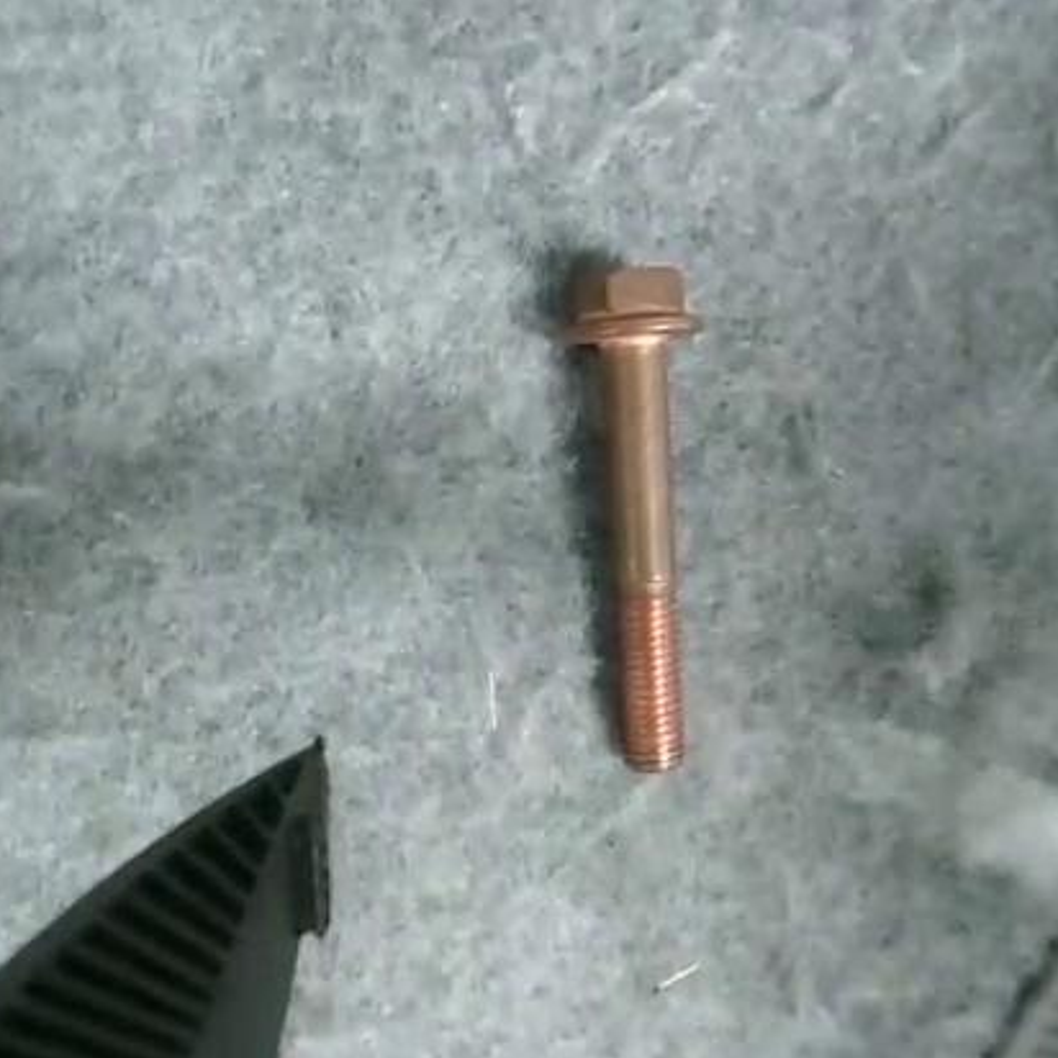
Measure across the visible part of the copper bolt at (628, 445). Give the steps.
Real size ~ 6.7 cm
Opposite edges: (618, 706), (636, 264)
Apparent size = sqrt((636 - 618)**2 + (706 - 264)**2) = 442 px
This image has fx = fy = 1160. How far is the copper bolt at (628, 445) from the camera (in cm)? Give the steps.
Depth = focal length * real size / apparent size = 1160 * 6.7 / 442 = 17.6 cm
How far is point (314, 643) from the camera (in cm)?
17.5
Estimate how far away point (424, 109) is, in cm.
17.3
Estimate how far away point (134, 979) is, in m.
0.096
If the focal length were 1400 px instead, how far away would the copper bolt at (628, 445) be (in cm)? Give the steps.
Depth = focal length * real size / apparent size = 1400 * 6.7 / 442 = 21.2 cm
